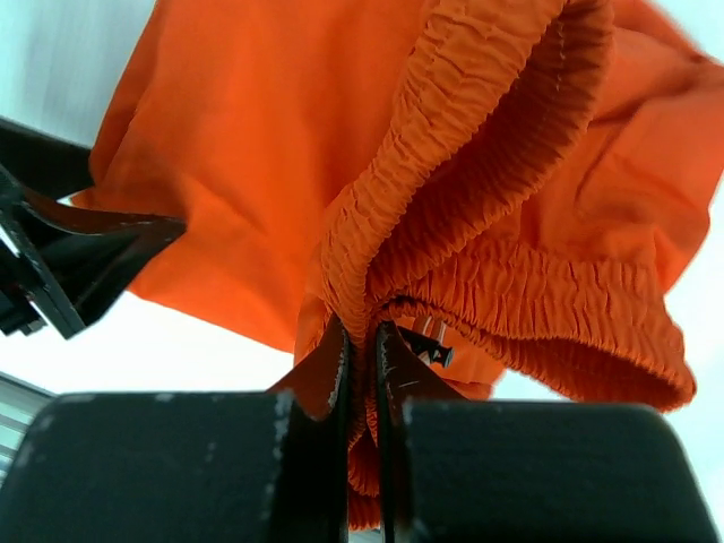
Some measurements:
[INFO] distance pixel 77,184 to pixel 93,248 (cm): 8.5
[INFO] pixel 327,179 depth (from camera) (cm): 27.4
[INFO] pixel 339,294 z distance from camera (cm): 13.1
